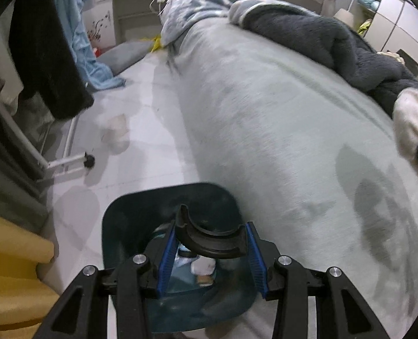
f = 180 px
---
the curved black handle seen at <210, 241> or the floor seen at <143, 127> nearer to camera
The curved black handle
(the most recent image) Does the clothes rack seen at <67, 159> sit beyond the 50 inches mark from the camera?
No
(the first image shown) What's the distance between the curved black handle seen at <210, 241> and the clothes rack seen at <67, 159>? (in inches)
26.3 inches
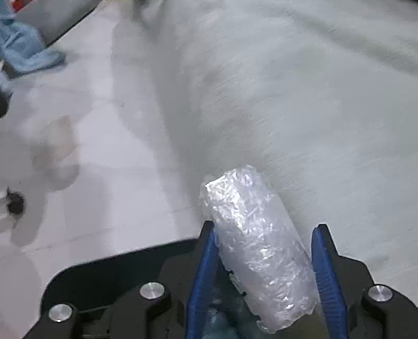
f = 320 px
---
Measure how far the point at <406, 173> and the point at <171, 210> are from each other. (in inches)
20.8 inches
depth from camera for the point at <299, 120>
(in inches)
8.2 inches
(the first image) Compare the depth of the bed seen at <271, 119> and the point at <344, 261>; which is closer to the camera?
The point at <344, 261>
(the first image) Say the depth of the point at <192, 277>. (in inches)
17.1 inches
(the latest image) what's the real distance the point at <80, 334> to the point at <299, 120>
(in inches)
7.3 inches
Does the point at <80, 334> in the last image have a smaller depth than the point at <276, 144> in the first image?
Yes
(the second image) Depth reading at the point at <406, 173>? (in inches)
6.3 inches
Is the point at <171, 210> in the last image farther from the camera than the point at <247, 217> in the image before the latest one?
Yes
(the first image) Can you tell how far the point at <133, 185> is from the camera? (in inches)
22.5 inches
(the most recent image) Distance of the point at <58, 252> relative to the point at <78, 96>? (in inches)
18.1 inches
